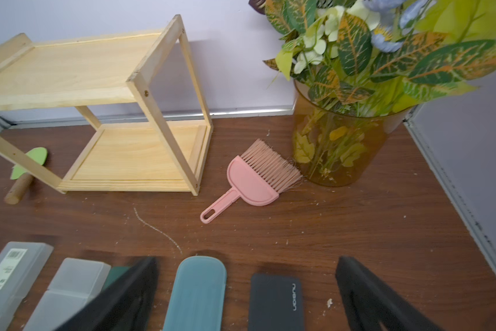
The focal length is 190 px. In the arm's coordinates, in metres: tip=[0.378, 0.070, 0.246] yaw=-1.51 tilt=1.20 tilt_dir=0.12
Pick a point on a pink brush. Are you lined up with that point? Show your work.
Pink brush: pixel (252, 179)
Where the gripper would land, going straight down: (261, 316)
Offset right in the image ≈ -0.001 m
Offset up in the image ≈ 0.207 m
Image right, in the arm's axes = (cos(yaw), sin(yaw)) = (cos(-1.51), sin(-1.51)) = (0.061, -0.998)
Image up, in the arm's axes = (-sin(yaw), cos(yaw)) = (0.998, 0.061)
Move = offset right · image right + offset up · image up = -0.001 · (0.061, -0.998) + 0.207 · (0.998, 0.061) = (0.207, 0.014) m
Goal = tip + move = (0.378, 0.070) + (0.207, 0.014) = (0.585, 0.084) m
Length of the move = √(0.207² + 0.014²) = 0.207 m
Lined up (within 0.02 m)? 0.207 ≥ 0.02, so no
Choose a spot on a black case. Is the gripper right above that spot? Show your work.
Black case: pixel (275, 302)
Where the gripper would land, going straight down: (261, 316)
Offset right in the image ≈ 0.020 m
Offset up in the image ≈ 0.014 m
Image right, in the arm's axes = (cos(yaw), sin(yaw)) = (cos(-1.51), sin(-1.51)) = (0.061, -0.998)
Image up, in the arm's axes = (-sin(yaw), cos(yaw)) = (0.998, 0.061)
Move = offset right · image right + offset up · image up = 0.020 · (0.061, -0.998) + 0.014 · (0.998, 0.061) = (0.015, -0.019) m
Goal = tip + move = (0.378, 0.070) + (0.015, -0.019) = (0.393, 0.051) m
Length of the move = √(0.015² + (-0.019)²) = 0.024 m
Lined up (within 0.02 m)? 0.024 ≥ 0.02, so no
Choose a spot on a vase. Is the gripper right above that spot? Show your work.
Vase: pixel (340, 151)
Where the gripper would land, going straight down: (261, 316)
Offset right in the image ≈ 0.136 m
Offset up in the image ≈ 0.179 m
Image right, in the arm's axes = (cos(yaw), sin(yaw)) = (cos(-1.51), sin(-1.51)) = (0.061, -0.998)
Image up, in the arm's axes = (-sin(yaw), cos(yaw)) = (0.998, 0.061)
Move = offset right · image right + offset up · image up = 0.136 · (0.061, -0.998) + 0.179 · (0.998, 0.061) = (0.187, -0.125) m
Goal = tip + move = (0.378, 0.070) + (0.187, -0.125) = (0.565, -0.055) m
Length of the move = √(0.187² + (-0.125)²) = 0.225 m
Lined up (within 0.02 m)? 0.225 ≥ 0.02, so no
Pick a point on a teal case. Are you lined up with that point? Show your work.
Teal case: pixel (198, 290)
Where the gripper would land, going straight down: (261, 316)
Offset right in the image ≈ -0.088 m
Offset up in the image ≈ 0.028 m
Image right, in the arm's axes = (cos(yaw), sin(yaw)) = (cos(-1.51), sin(-1.51)) = (0.061, -0.998)
Image up, in the arm's axes = (-sin(yaw), cos(yaw)) = (0.998, 0.061)
Move = offset right · image right + offset up · image up = -0.088 · (0.061, -0.998) + 0.028 · (0.998, 0.061) = (0.023, 0.090) m
Goal = tip + move = (0.378, 0.070) + (0.023, 0.090) = (0.401, 0.160) m
Length of the move = √(0.023² + 0.090²) = 0.093 m
Lined up (within 0.02 m)? 0.093 ≥ 0.02, so no
